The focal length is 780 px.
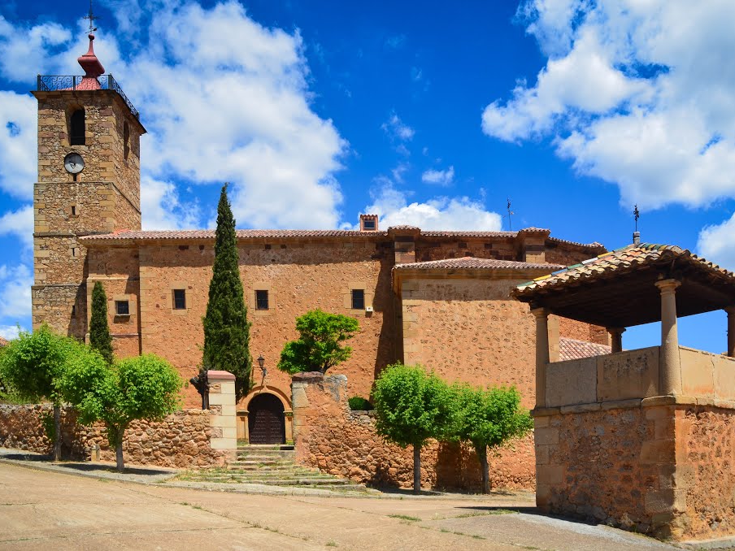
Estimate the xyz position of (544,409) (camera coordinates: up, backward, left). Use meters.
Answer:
(-2.23, -13.03, -2.94)

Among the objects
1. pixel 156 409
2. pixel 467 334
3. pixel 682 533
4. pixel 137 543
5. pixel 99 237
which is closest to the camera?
pixel 137 543

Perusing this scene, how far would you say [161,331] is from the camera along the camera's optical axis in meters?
29.4

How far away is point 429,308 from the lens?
24.9 m

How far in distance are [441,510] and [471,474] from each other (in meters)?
6.57

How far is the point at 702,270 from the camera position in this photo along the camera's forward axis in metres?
12.1

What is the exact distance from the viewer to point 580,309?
47.2 feet

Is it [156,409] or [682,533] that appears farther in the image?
[156,409]

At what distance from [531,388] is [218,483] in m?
10.9

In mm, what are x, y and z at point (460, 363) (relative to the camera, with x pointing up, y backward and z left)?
(-2747, -24307, -2896)

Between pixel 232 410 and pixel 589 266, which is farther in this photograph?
pixel 232 410

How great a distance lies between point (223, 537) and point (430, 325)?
15708mm

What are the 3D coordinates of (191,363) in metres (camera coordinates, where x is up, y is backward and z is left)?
(-3.30, -29.05, 6.58)

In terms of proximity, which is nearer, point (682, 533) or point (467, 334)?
point (682, 533)

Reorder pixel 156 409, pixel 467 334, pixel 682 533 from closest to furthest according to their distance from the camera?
pixel 682 533 < pixel 156 409 < pixel 467 334

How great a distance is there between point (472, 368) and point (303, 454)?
286 inches

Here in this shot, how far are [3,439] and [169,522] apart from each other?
501 inches

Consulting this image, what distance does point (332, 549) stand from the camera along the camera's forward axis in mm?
9307

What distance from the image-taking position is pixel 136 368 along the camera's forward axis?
1740 centimetres

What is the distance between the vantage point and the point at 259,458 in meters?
18.9

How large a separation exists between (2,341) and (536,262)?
1185 inches

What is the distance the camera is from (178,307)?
29.6 metres

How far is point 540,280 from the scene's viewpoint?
13228 millimetres
